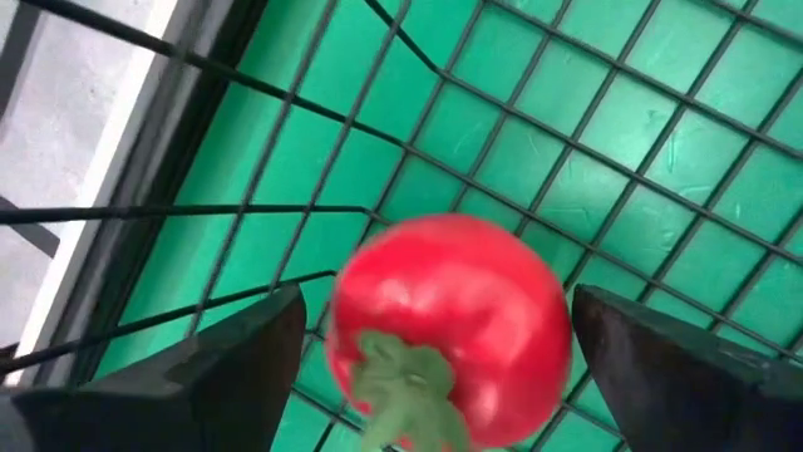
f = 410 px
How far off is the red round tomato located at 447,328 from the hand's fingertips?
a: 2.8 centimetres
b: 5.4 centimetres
a: 2.8 centimetres
